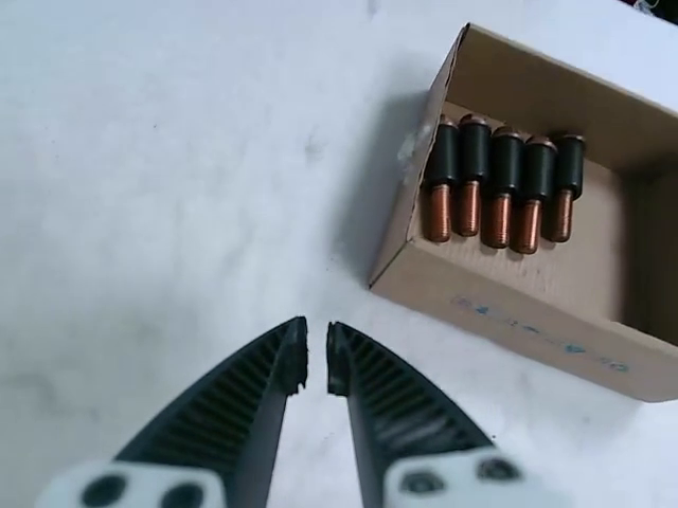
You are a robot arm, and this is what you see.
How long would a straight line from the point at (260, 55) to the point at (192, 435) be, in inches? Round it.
9 inches.

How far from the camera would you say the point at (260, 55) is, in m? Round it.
0.28 metres.

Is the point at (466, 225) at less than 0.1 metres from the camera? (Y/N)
N.

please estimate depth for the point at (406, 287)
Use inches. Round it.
8 inches.

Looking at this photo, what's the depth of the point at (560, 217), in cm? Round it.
26 centimetres.

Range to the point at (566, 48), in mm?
341 millimetres.

